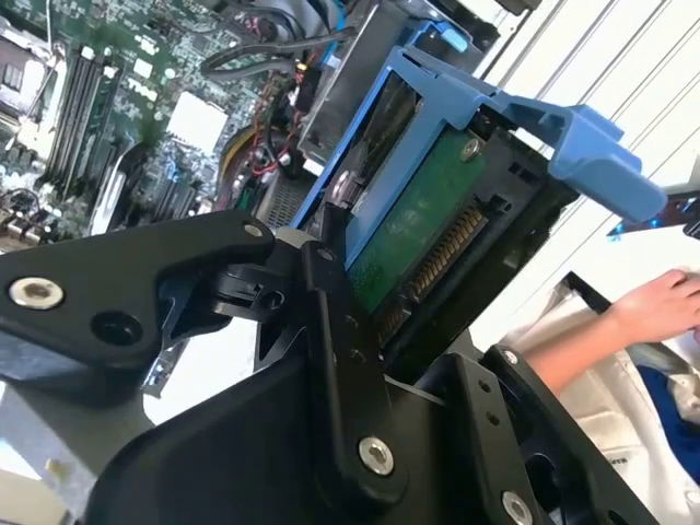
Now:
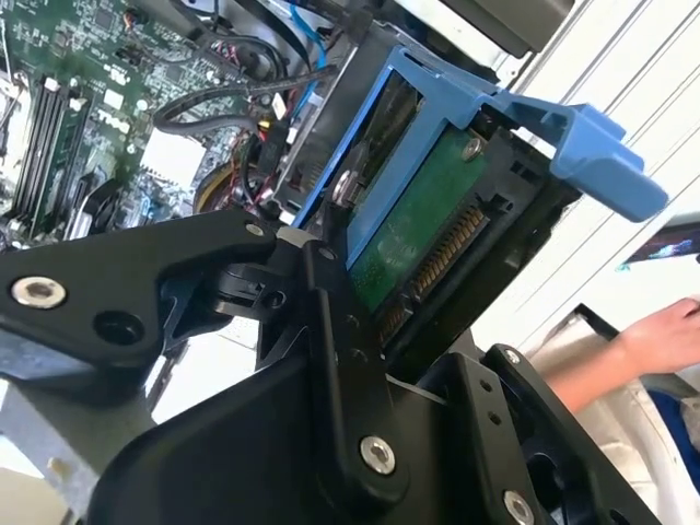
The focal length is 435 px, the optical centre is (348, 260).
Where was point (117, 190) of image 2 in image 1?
[146, 153]
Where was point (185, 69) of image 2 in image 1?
[210, 40]
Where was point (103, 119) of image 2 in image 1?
[132, 87]
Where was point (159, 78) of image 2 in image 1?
[185, 48]
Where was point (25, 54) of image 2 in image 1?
[63, 25]
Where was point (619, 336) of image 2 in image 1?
[611, 308]
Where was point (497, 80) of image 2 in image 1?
[498, 36]
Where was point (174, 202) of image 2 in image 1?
[196, 168]
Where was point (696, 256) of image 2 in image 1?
[683, 227]
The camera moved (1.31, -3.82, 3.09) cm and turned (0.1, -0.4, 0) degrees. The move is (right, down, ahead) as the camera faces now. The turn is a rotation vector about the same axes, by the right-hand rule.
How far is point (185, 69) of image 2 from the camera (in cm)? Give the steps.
In image 1: (210, 40)
Lens distortion: small
Without the rotation = (210, 40) rotated by (-0.1, 0.4, 0) degrees = (213, 41)
Parallax in x = 213 - 185 = 28 px
Pixels from centre = 213 - 348 = -135 px
Depth = (focal length * move right - pixels from centre * move ahead) / parallax = (435 * 1.31 - (-135) * 3.09) / 28 = (569.85 - (-417.15)) / 28 = 987 / 28 = 35.2 cm
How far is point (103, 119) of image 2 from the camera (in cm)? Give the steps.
In image 1: (132, 87)
Lens distortion: small
Without the rotation = (132, 87) rotated by (-0.1, 0.4, 0) degrees = (136, 88)
Parallax in x = 136 - 103 = 33 px
Pixels from centre = 136 - 348 = -212 px
Depth = (focal length * move right - pixels from centre * move ahead) / parallax = (435 * 1.31 - (-212) * 3.09) / 33 = (569.85 - (-655.08)) / 33 = 1224.93 / 33 = 37.1 cm
